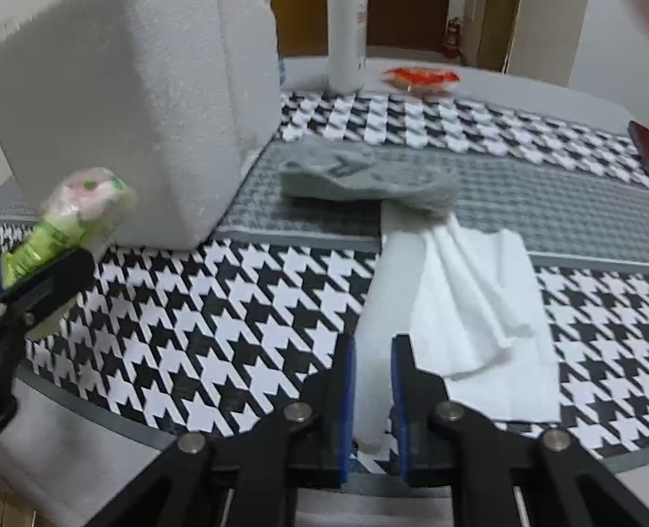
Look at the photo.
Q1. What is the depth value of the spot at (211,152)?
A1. It's 18.8 cm away.

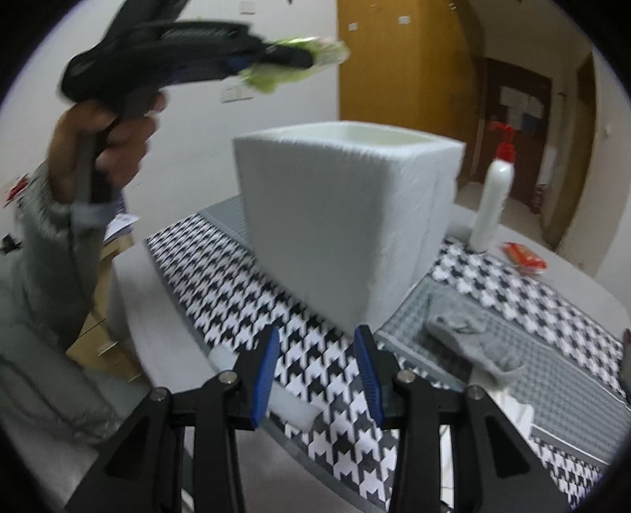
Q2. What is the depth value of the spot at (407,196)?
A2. It's 13.1 cm away.

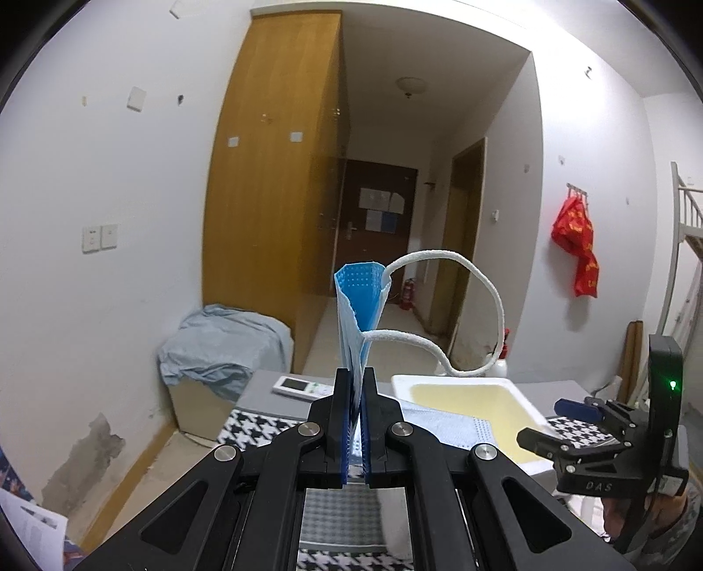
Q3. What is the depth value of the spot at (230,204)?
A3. It's 128.5 cm away.

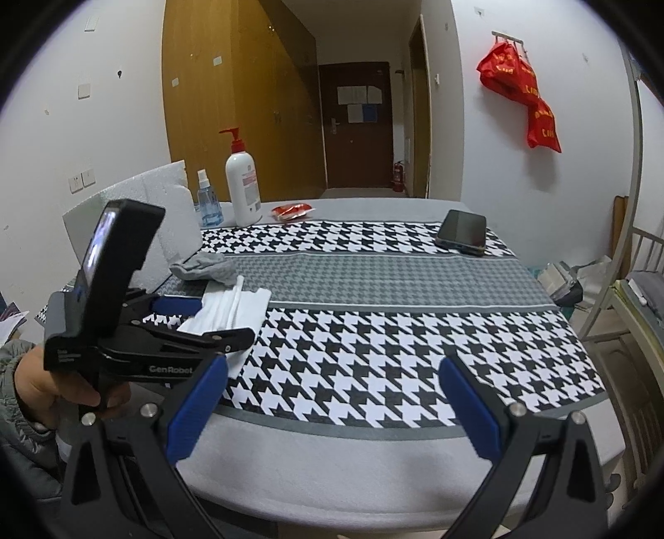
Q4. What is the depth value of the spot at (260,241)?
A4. It's 40.5 cm away.

